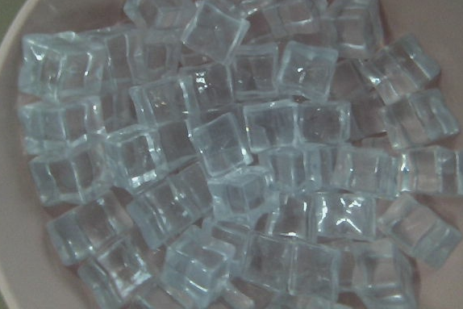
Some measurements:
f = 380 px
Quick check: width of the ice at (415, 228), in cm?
2.4 cm

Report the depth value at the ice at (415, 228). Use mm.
186 mm

